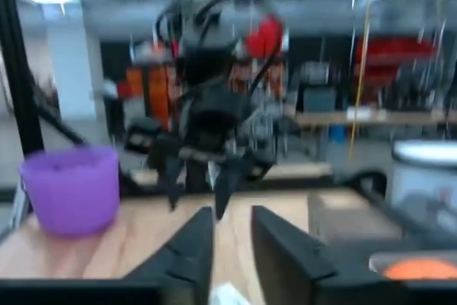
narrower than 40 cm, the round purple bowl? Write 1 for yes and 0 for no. 1
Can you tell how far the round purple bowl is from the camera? ~49.2 cm.
